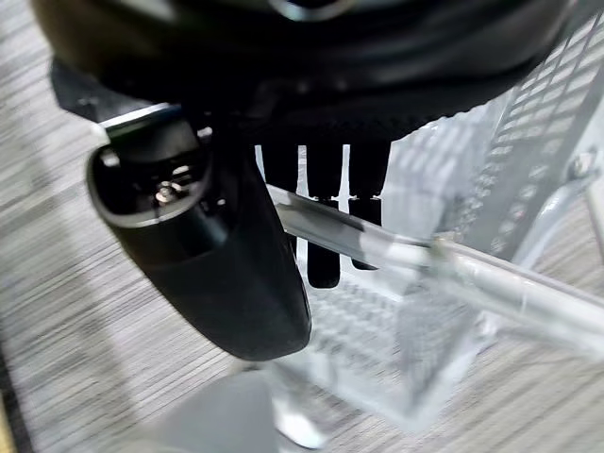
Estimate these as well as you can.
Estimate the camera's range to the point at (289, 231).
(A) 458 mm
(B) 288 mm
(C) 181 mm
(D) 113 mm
D
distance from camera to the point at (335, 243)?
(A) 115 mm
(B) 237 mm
A
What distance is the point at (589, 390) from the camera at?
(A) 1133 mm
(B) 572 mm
B
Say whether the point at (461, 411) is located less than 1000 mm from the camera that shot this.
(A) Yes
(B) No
A
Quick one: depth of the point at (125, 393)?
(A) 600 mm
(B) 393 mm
A
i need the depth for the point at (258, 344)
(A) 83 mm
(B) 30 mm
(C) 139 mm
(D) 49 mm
A
